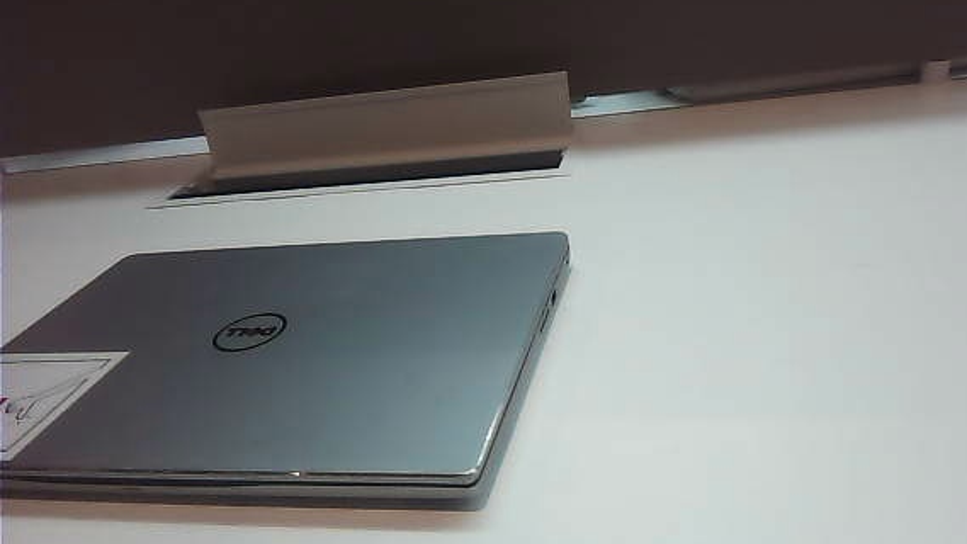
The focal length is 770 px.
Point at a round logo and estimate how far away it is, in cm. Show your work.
Pixel: (247, 334)
Opposite edges: (213, 344), (285, 320)
Size in pixels = sqrt((285 - 213)^2 + (344 - 320)^2) = 76 px
Physical size ≈ 4.0 cm
Distance from the camera = focal length * physical size / size in pixels = 770 * 4.0 / 76 = 40.5 cm
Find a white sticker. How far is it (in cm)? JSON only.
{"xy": [43, 385], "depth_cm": 41.3}
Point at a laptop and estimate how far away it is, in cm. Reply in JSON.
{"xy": [352, 373], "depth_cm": 37.8}
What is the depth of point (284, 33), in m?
0.718
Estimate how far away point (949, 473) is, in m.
0.294
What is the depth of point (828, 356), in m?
0.367
